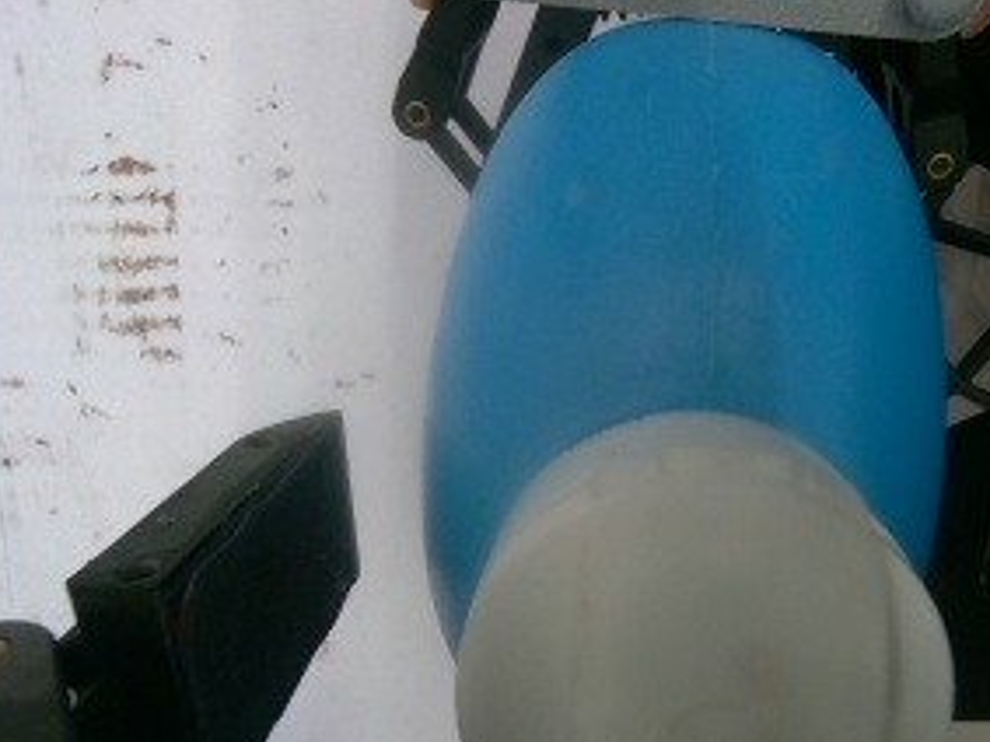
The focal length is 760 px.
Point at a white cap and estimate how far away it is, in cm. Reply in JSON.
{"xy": [708, 656], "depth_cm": 5.9}
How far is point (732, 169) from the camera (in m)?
0.092
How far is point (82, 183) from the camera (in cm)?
32.9
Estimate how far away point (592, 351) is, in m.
0.096
